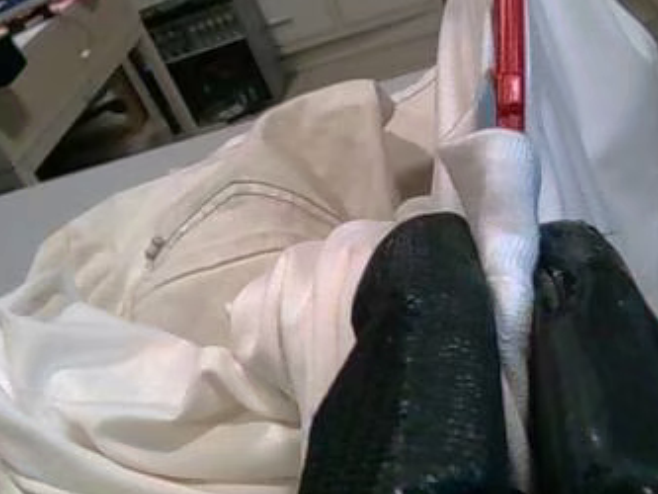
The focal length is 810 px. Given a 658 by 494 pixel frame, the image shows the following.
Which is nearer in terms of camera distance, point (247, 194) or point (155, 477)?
point (155, 477)

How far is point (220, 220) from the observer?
15.38 inches

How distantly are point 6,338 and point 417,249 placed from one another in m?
0.250

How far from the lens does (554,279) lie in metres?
0.076

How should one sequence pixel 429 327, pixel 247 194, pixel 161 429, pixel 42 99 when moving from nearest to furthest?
pixel 429 327 < pixel 161 429 < pixel 247 194 < pixel 42 99

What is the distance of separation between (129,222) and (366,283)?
47.3 cm

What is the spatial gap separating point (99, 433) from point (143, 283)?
155 millimetres

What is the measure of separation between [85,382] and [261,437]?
0.071 metres

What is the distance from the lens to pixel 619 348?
65 millimetres

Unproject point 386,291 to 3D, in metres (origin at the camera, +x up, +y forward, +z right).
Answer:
(-0.004, 0.076, 0.006)

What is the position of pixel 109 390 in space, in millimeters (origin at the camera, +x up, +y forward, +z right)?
(-45, 268, -69)

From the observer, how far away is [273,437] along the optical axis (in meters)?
0.237

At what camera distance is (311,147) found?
41.8 cm

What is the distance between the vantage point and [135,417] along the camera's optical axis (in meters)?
0.250

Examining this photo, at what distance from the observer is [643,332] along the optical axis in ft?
0.220

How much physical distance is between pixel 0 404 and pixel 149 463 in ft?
0.194

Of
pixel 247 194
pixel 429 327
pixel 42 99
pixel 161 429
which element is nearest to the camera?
pixel 429 327

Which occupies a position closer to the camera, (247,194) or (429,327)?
(429,327)

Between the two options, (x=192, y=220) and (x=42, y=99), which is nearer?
(x=192, y=220)

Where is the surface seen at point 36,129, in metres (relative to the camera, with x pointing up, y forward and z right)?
(0.168, 1.166, -0.408)

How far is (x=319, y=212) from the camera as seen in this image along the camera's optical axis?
15.66 inches

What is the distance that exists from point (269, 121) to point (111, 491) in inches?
8.89

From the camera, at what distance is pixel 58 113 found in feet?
3.968
